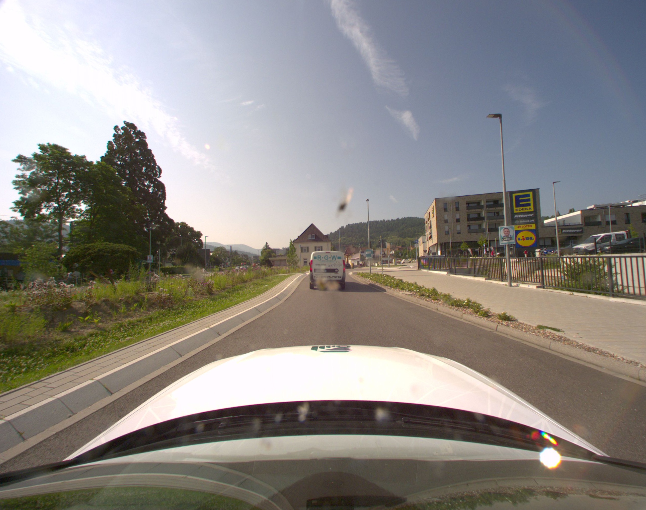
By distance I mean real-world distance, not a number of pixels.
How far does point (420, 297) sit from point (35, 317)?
9.67 m

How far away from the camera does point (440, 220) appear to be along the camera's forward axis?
6566cm

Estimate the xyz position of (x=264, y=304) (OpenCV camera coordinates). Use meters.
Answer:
(-1.90, 1.51, 7.21)

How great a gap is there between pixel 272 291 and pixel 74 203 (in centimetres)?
3682

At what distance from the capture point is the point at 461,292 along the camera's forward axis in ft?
31.8

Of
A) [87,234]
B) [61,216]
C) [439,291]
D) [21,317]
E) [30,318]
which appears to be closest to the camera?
[21,317]

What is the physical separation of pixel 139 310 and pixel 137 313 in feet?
1.03

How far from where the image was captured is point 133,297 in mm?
7256

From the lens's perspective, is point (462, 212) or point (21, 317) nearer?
point (21, 317)

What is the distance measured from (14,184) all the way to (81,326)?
39233 millimetres

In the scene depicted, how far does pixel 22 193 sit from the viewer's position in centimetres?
2779

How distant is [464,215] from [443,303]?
218ft

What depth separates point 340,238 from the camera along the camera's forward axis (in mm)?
49210

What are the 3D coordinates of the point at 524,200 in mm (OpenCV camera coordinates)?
(23218, -6122, 28407)

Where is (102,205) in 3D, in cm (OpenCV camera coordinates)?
(-3280, -697, 3523)

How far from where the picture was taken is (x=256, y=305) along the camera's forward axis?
270 inches

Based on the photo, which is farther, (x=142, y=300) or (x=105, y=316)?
(x=142, y=300)

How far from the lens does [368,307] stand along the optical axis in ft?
23.8

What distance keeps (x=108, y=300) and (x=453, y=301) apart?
9.70 meters

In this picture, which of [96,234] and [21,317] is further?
[96,234]

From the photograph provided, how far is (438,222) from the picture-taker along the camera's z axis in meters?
65.8

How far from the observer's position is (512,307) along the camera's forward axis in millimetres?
6693

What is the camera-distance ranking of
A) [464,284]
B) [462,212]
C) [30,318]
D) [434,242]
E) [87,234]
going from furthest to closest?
1. [434,242]
2. [462,212]
3. [87,234]
4. [464,284]
5. [30,318]
